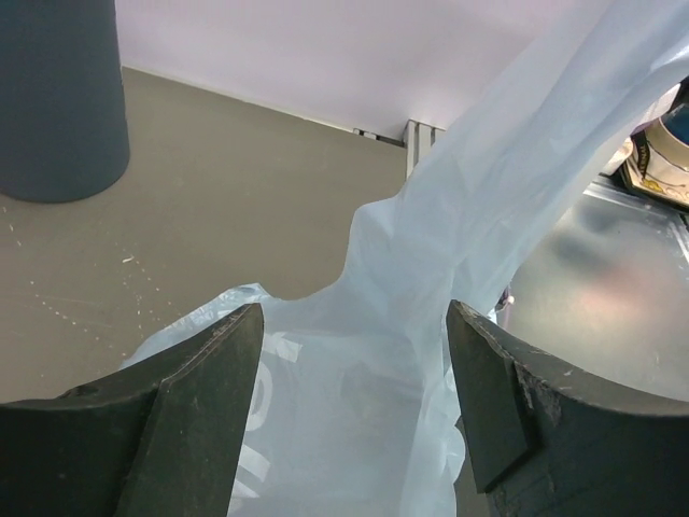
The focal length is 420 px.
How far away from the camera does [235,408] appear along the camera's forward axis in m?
0.12

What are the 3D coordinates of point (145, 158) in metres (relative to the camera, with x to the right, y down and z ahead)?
(-0.263, -0.129, 0.538)

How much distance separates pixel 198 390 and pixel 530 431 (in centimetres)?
6.8

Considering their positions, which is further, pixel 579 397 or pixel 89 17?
pixel 89 17

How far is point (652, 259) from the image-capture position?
693 millimetres

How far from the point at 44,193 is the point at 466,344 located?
0.50m

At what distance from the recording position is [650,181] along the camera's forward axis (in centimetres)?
76.9

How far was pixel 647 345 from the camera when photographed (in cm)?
57.9

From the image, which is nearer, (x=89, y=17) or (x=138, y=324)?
(x=89, y=17)

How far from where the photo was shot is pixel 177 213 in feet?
1.65

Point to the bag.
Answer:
(431, 323)

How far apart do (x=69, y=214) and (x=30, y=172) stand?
58mm

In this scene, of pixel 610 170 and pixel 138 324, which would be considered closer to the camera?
pixel 138 324

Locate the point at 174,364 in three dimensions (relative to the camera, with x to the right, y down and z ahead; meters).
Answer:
(-0.038, 0.023, 0.091)

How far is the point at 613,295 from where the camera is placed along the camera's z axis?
617mm

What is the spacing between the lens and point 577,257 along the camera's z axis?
645 mm

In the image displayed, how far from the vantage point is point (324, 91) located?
2.301 ft

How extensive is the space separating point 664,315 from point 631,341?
10.1cm
